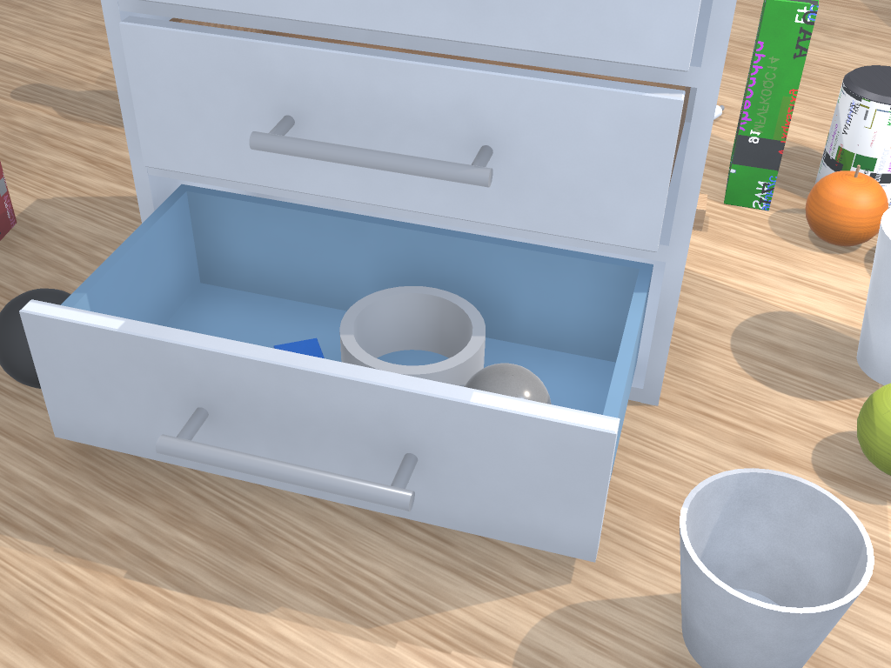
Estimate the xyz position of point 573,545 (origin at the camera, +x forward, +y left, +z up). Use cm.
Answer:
(56.9, -7.0, -11.6)

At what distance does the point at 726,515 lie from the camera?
1.795 ft

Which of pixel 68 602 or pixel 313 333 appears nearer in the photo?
pixel 68 602

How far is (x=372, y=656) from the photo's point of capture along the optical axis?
538 millimetres

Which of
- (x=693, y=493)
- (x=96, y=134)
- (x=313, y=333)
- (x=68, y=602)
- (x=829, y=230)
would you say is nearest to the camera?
(x=693, y=493)

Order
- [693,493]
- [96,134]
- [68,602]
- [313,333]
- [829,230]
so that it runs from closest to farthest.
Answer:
[693,493] → [68,602] → [313,333] → [829,230] → [96,134]

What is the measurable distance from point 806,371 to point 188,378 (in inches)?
16.74

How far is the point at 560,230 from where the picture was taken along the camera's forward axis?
62.5 centimetres

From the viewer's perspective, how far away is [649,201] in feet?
1.96

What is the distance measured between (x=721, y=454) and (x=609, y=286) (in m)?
0.13

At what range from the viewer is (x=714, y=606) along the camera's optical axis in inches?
19.35

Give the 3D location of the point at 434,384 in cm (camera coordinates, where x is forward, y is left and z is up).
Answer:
(53.9, 0.6, -2.6)

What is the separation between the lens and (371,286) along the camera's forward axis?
0.73 meters

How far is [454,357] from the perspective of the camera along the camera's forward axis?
634 mm

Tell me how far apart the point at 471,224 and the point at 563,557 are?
0.697 feet

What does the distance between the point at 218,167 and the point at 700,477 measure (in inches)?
14.32

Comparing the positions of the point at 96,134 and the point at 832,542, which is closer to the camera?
the point at 832,542

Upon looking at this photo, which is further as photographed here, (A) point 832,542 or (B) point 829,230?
(B) point 829,230

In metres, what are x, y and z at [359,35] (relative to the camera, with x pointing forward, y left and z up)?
(0.600, 0.050, 0.173)

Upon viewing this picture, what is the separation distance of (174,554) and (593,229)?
30.8 centimetres

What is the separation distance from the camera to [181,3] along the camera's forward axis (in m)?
0.61

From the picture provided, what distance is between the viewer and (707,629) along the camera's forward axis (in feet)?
1.67

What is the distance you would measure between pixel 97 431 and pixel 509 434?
26.2 centimetres
